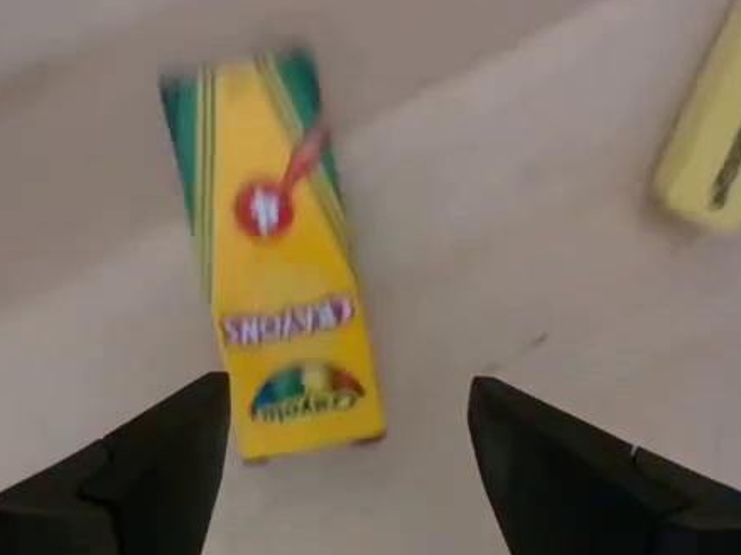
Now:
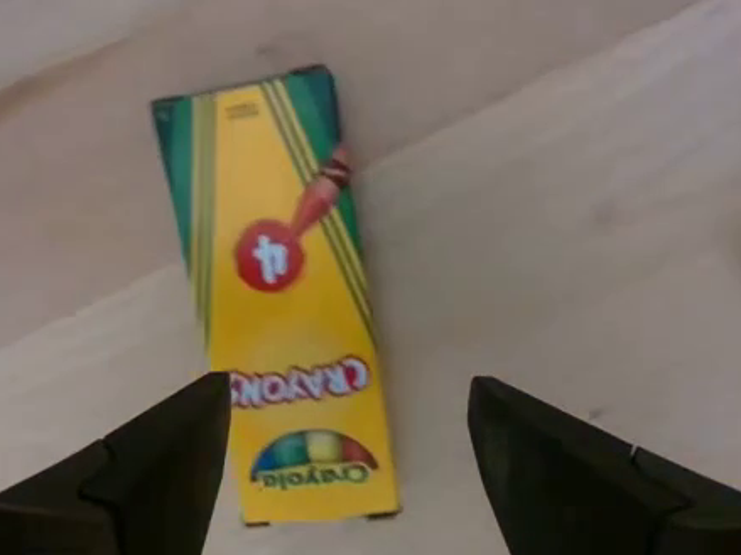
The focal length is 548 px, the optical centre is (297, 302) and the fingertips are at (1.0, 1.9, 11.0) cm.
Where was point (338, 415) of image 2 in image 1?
[328, 346]
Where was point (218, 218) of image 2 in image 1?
[218, 176]
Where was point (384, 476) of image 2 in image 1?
[370, 402]
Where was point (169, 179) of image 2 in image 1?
[174, 143]
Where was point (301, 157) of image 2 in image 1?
[289, 124]
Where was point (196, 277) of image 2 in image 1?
[200, 227]
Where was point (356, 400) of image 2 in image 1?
[343, 331]
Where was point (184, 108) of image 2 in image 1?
[189, 83]
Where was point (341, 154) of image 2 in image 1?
[323, 122]
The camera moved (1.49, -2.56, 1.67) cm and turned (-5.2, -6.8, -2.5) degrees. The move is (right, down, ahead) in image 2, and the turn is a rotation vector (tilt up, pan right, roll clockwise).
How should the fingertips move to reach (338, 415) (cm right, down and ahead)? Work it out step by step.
Same point in image 1: (328, 346)
Lens distortion: small
With the camera's turn undone = (328, 346) rotated by (5.2, 6.8, 2.5) degrees = (393, 299)
Disparity in y = 299 - 415 = -116 px
Pixels from centre = 299 - 302 = -3 px
Depth = (focal length · move down - pixels from centre · move ahead) / disparity = (548 · (-2.56) - (-3) · 1.67) / (-116) = (-1402.88 - (-5.01)) / (-116) = -1397.87 / (-116) = 12.1 cm
Right of the camera = (x - centre x) · depth / focal length = (338 - 297) · 12.1 / 548 = 0.9 cm
Down from the camera = (y - centre y) · depth / focal length = (415 - 302) · 12.1 / 548 = 2.5 cm
From the fingertips = (right, down, depth) - fingertips = (0.9, 2.5, 12.1) - (1.0, 1.9, 11.0) = (-0.1, 0.6, 1.1) cm
Would closing now pinch that exact spot? maybe
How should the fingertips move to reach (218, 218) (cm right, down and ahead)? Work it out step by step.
Same point in image 1: (218, 176)
Lens distortion: small
With the camera's turn undone = (218, 176) rotated by (5.2, 6.8, 2.5) degrees = (289, 122)
Disparity in y = 122 - 218 = -96 px
Pixels from centre = 122 - 302 = -180 px
Depth = (focal length · move down - pixels from centre · move ahead) / disparity = (548 · (-2.56) - (-180) · 1.67) / (-96) = (-1402.88 - (-300.6)) / (-96) = -1102.28 / (-96) = 11.5 cm
Right of the camera = (x - centre x) · depth / focal length = (218 - 297) · 11.5 / 548 = -1.7 cm
Down from the camera = (y - centre y) · depth / focal length = (218 - 302) · 11.5 / 548 = -1.8 cm
From the fingertips = (right, down, depth) - fingertips = (-1.7, -1.8, 11.5) - (1.0, 1.9, 11.0) = (-2.7, -3.7, 0.5) cm
Would closing now pinch that exact spot? no
